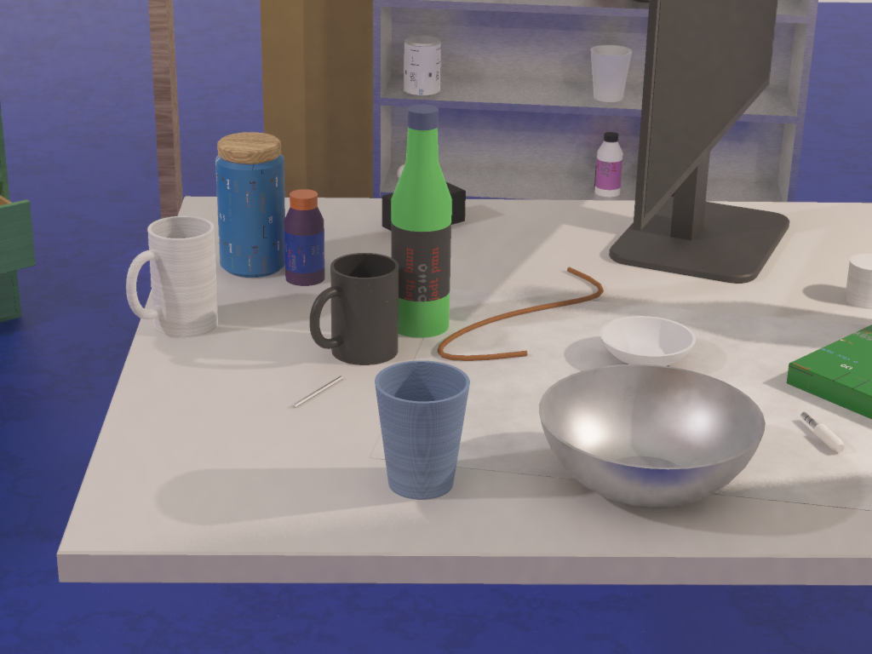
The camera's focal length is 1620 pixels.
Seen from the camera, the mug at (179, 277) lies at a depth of 160 centimetres.
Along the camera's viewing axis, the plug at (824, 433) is 144 centimetres out.
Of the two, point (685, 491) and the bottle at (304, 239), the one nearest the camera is point (685, 491).
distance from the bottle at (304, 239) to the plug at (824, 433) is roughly 60 centimetres
